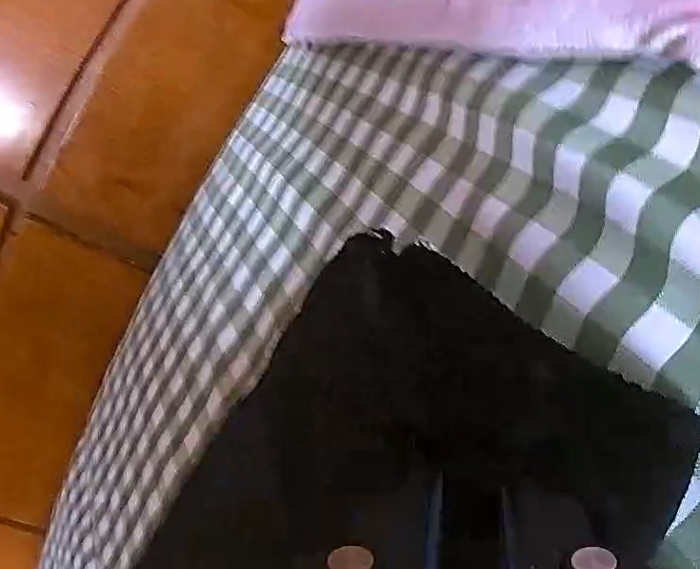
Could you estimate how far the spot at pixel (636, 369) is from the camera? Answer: ~155 mm
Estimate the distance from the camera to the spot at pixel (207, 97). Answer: ~537 mm
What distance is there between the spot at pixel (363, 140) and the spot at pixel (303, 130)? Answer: ~86 mm
